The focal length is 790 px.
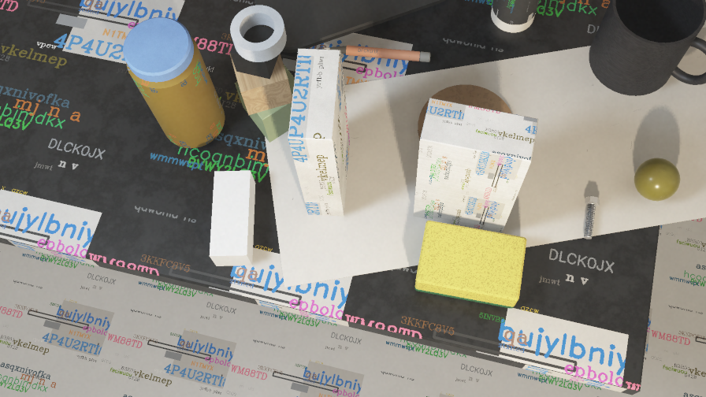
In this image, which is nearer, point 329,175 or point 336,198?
point 329,175

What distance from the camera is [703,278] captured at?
5.216 ft

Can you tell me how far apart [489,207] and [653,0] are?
300 millimetres

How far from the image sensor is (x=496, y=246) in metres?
0.749

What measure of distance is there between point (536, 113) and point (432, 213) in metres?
0.168

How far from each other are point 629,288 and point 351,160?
30.6cm

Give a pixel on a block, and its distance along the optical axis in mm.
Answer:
(232,218), 772 mm

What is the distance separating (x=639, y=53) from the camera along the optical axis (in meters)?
0.771

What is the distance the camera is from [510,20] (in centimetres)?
85.7

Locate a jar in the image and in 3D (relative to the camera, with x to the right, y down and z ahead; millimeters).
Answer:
(174, 81), at (-162, -106, 715)

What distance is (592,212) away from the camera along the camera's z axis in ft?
2.574

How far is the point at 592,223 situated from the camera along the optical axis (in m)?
0.780

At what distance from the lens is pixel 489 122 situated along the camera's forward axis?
0.638 m

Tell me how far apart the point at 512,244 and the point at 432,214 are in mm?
85

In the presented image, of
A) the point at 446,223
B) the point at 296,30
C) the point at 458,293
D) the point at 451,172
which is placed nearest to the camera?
the point at 451,172

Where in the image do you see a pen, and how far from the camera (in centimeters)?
(384,53), 86.2 centimeters

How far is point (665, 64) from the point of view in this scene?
2.577 ft

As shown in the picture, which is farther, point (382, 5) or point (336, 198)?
point (382, 5)

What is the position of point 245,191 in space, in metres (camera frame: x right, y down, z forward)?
(-0.107, -0.007, 0.782)

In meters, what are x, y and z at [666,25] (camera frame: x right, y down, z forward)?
(0.334, -0.185, 0.841)
